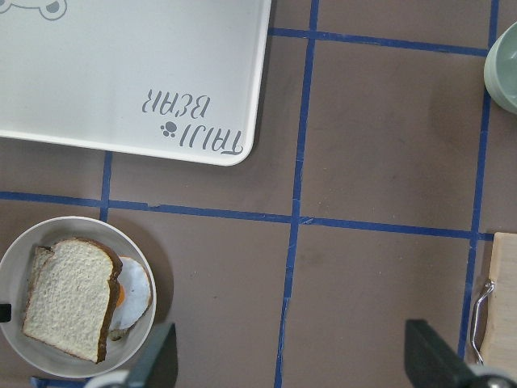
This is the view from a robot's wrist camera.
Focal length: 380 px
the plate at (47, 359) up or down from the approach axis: down
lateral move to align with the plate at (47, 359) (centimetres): 28 left
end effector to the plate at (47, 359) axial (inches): 11
